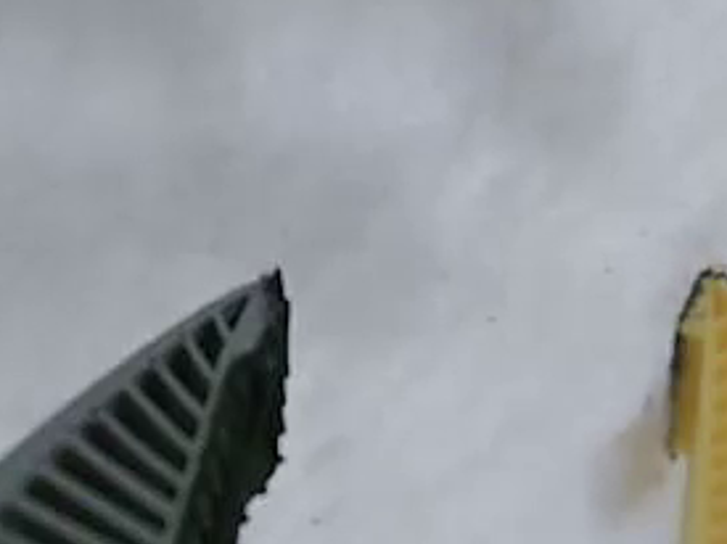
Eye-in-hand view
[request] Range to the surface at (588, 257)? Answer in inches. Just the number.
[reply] 6.1
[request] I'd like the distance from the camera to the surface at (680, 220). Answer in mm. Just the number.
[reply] 155
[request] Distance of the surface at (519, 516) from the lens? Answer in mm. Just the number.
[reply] 165
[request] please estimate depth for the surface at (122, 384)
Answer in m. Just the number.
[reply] 0.107
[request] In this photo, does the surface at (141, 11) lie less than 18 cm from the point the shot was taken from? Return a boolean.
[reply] True
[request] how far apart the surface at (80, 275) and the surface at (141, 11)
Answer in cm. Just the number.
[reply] 3.4
